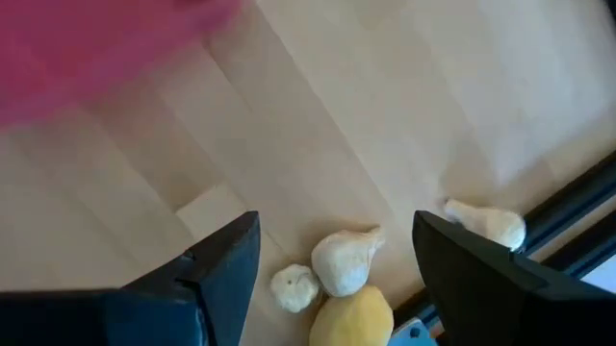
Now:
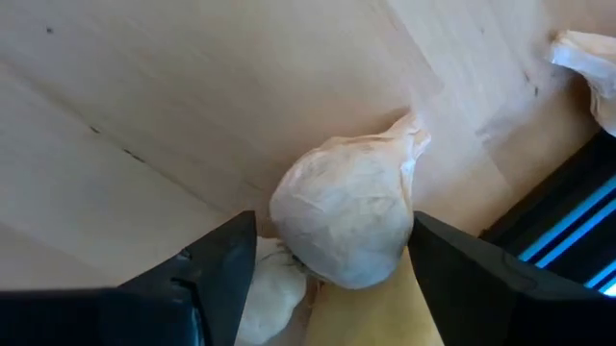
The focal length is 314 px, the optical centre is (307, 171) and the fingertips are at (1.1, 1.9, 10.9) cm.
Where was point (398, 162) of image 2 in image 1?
[368, 248]
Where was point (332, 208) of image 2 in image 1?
[337, 259]
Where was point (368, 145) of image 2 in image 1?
[358, 237]
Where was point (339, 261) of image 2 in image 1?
[335, 281]
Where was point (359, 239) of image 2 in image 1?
[346, 274]
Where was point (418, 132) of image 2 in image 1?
[380, 236]
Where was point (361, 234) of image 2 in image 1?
[347, 272]
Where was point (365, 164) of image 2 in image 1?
[355, 244]
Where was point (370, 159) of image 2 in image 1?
[357, 242]
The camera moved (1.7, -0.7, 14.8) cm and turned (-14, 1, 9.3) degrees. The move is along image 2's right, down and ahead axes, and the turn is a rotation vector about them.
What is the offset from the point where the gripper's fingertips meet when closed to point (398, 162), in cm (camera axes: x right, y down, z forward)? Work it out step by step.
In image 1: (368, 248)
Lens distortion: small, but the parallax is too slight for a reliable depth
Estimated depth: about 9.8 cm
Right of the camera = (x - centre x) * depth / focal length = (398 - 307) * 9.8 / 314 = 2.8 cm
Down from the camera = (y - centre y) * depth / focal length = (162 - 171) * 9.8 / 314 = -0.3 cm
Offset = (right, down, depth) - fingertips = (2.8, -0.3, 9.8) - (1.1, 1.9, 10.9) = (1.7, -2.2, -1.1) cm
Between the fingers? no
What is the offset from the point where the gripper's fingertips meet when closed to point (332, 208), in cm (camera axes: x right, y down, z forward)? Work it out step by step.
In image 1: (337, 259)
Lens distortion: small
With the camera's turn undone = (337, 259) rotated by (14, -1, -9.3) degrees = (338, 175)
Parallax in y = 175 - 208 = -33 px
Pixels from centre = 175 - 171 = 4 px
Depth = (focal length * move down - pixels from centre * move ahead) / parallax = (314 * (-0.7) - 4 * 14.8) / (-33) = (-219.8 - 59.2) / (-33) = -279 / (-33) = 8.5 cm
Right of the camera = (x - centre x) * depth / focal length = (332 - 307) * 8.5 / 314 = 0.7 cm
Down from the camera = (y - centre y) * depth / focal length = (208 - 171) * 8.5 / 314 = 1.0 cm
Offset = (right, down, depth) - fingertips = (0.7, 1.0, 8.5) - (1.1, 1.9, 10.9) = (-0.4, -0.9, -2.4) cm
Between the fingers? maybe
